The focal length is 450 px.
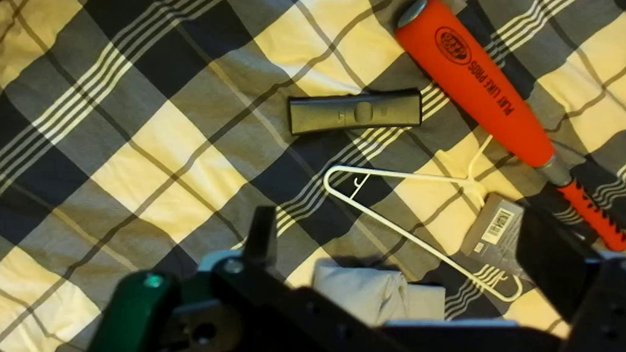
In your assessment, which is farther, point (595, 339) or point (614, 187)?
point (614, 187)

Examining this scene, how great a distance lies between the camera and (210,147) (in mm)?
628

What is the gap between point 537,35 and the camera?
0.649 meters

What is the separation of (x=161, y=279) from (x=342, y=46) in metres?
0.552

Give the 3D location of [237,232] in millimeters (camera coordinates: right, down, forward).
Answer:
(-114, 86, 677)

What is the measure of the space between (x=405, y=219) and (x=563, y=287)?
57.5cm

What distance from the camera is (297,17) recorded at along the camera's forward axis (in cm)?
59.2

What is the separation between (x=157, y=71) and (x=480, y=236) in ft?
1.757

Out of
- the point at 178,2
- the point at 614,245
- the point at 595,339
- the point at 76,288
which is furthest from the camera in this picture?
the point at 614,245

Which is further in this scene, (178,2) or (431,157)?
(431,157)

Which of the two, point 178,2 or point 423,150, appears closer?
point 178,2

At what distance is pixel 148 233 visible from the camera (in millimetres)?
658

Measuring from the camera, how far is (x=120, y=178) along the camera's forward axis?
0.621 m

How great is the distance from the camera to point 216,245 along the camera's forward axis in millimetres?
677

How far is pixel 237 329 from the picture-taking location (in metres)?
0.116

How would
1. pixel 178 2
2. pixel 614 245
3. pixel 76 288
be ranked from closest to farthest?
pixel 178 2
pixel 76 288
pixel 614 245

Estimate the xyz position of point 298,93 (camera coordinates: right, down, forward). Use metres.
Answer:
(-0.020, -0.115, 0.625)

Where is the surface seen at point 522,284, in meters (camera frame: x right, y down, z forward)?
(0.363, 0.188, 0.776)

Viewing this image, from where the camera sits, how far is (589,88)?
679 mm

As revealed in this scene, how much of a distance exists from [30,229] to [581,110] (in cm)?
82.7

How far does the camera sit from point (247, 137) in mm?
631

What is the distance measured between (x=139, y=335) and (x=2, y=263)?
2.250 ft

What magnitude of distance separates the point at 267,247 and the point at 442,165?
59.8 centimetres
